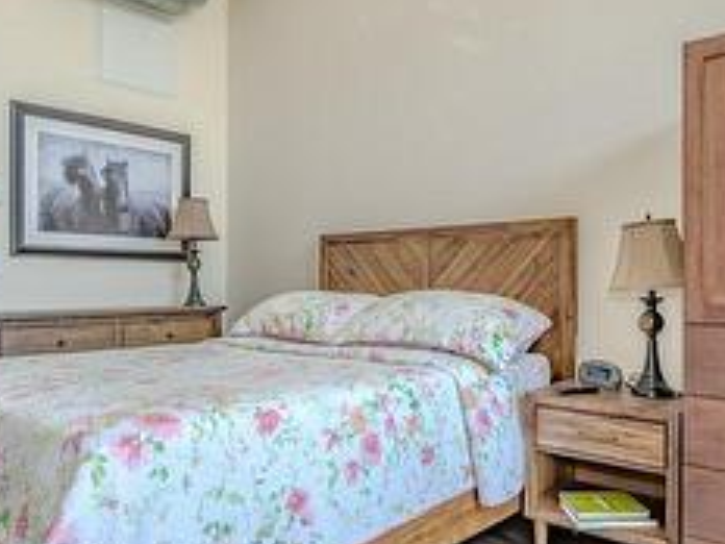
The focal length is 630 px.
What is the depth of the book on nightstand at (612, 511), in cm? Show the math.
Opposite edges: (559, 508), (648, 508)
Physical span ≈ 32.7 cm
Apparent span = 648 − 559 = 89 px
Distance from the camera = focal length × physical span ÷ apparent span = 630 × 32.7 ÷ 89 = 231.5 cm
